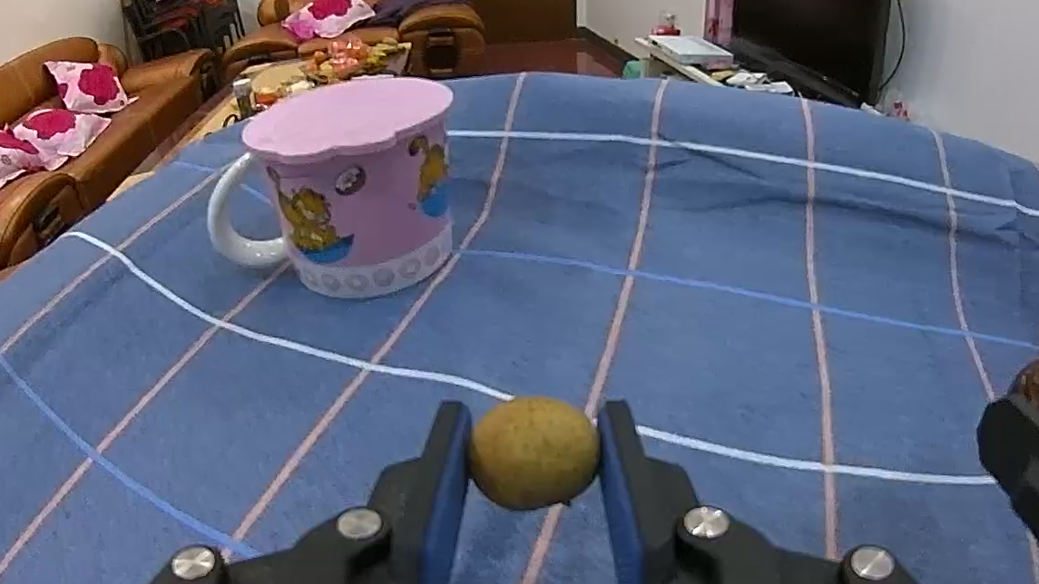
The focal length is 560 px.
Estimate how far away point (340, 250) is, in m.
0.24
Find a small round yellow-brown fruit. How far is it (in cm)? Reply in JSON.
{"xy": [535, 451], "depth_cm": 10.0}
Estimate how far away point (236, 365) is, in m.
0.21
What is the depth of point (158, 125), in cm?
210.4
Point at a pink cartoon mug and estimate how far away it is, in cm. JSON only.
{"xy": [354, 156], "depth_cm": 21.0}
